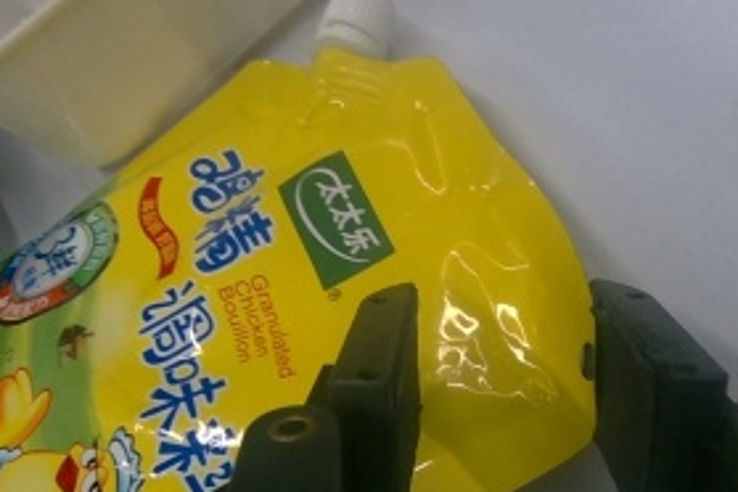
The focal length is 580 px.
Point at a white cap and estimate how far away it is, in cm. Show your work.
Pixel: (358, 17)
Edges: (323, 14), (394, 21)
Apparent size = sqrt((394 - 323)^2 + (21 - 14)^2) = 71 px
Real size ≈ 2.0 cm
Depth = focal length * real size / apparent size = 580 * 2.0 / 71 = 16.3 cm
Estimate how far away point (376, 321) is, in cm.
8.8
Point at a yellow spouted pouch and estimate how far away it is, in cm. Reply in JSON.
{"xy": [331, 189], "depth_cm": 14.3}
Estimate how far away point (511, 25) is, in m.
0.17
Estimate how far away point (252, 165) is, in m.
0.16
